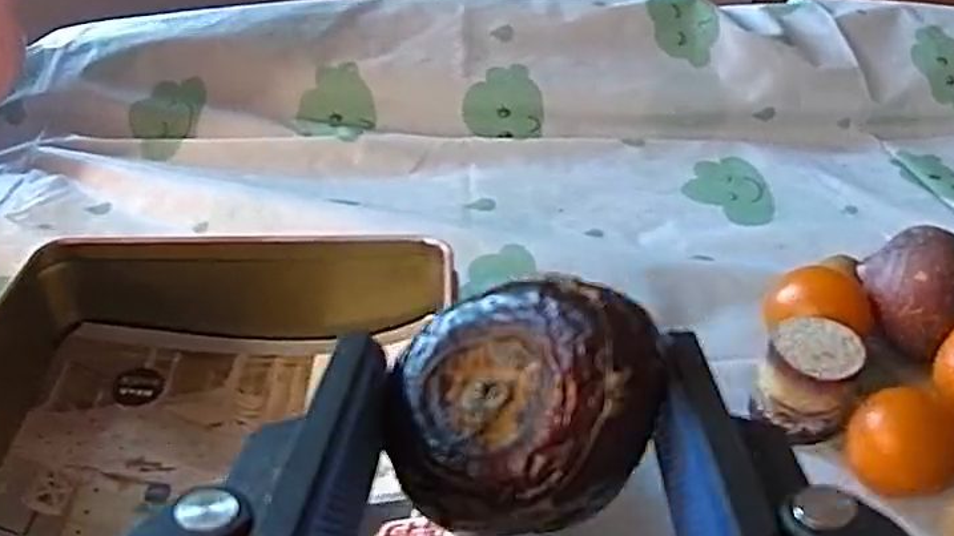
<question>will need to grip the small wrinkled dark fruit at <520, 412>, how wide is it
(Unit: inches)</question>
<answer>To grasp the small wrinkled dark fruit at <520, 412>, the gripper must open about 1.5 in.</answer>
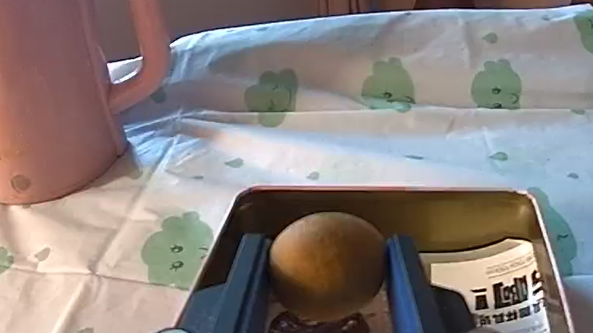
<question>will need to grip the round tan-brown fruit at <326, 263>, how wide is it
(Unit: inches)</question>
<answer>To grasp the round tan-brown fruit at <326, 263>, the gripper must open about 1.0 in.</answer>
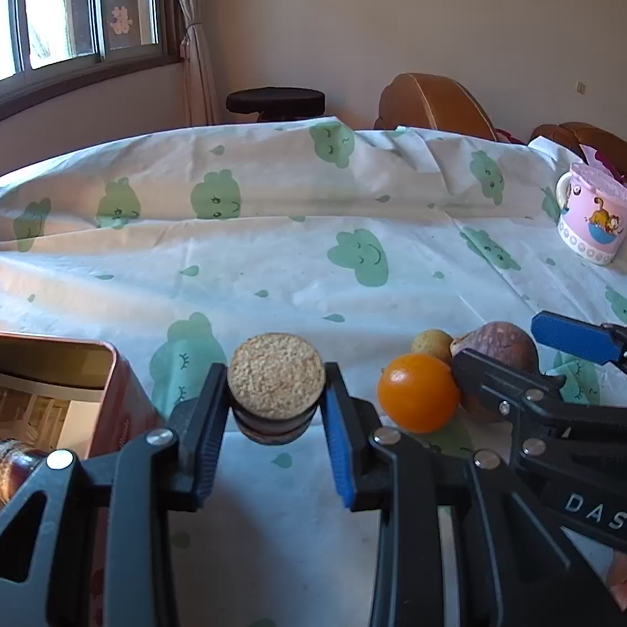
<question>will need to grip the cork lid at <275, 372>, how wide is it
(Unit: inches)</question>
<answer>To grasp the cork lid at <275, 372>, the gripper must open about 1.2 in.</answer>
